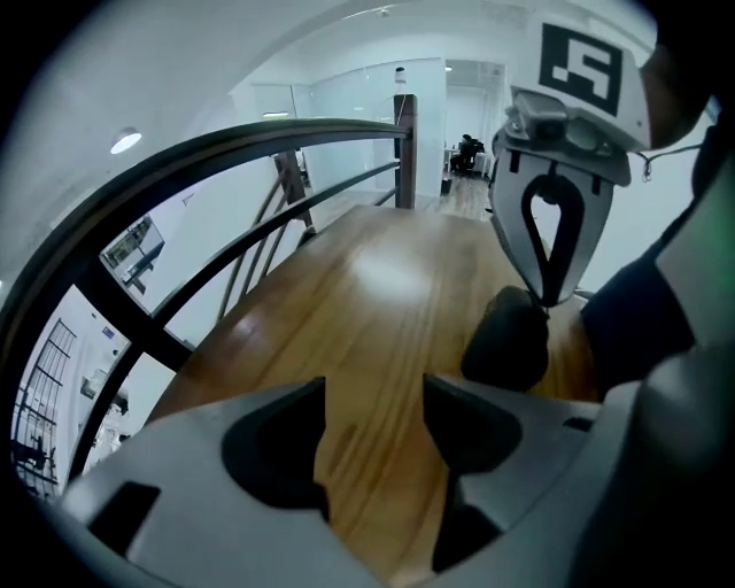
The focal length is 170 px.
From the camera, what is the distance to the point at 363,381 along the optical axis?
0.186 meters

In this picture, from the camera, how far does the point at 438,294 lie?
0.266m

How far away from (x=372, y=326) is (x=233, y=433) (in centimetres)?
20.8

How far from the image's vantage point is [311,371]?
19.8 centimetres

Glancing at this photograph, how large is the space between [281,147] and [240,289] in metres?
1.928

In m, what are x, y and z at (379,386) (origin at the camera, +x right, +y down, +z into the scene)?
(0.011, 0.103, 0.181)

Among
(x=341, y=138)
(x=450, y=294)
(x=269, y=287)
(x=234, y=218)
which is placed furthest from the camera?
(x=234, y=218)

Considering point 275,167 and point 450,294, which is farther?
point 275,167

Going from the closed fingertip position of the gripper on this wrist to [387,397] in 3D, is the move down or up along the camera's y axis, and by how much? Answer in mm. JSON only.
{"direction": "down", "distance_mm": 59}

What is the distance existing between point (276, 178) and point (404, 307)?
2.206m

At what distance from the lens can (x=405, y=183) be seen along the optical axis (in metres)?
1.098

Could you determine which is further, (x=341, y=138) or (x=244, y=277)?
(x=244, y=277)

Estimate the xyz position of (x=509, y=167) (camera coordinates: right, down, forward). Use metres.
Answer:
(0.098, -0.090, 0.086)

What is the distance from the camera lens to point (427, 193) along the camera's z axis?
8.817 feet

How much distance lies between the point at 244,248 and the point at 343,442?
1.481ft

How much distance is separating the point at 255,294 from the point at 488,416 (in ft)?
1.233

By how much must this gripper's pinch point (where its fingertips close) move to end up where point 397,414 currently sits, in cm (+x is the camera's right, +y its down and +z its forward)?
(2.1, 7.2, 4.9)

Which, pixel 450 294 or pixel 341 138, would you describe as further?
pixel 341 138

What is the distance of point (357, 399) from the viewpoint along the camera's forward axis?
6.80 inches

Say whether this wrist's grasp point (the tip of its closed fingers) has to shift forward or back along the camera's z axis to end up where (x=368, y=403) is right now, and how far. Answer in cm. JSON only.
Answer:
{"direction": "forward", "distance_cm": 5.9}

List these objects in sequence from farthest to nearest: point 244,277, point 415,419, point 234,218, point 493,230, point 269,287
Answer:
point 244,277 → point 234,218 → point 493,230 → point 269,287 → point 415,419

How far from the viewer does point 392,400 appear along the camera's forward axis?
169mm

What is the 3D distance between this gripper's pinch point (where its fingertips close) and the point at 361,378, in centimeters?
9.2

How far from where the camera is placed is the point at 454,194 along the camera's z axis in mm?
2726

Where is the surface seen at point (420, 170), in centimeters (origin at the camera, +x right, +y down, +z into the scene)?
(84.3, -205.3, 246.2)

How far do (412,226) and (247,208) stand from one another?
186.1 cm

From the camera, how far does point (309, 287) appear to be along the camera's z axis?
304mm
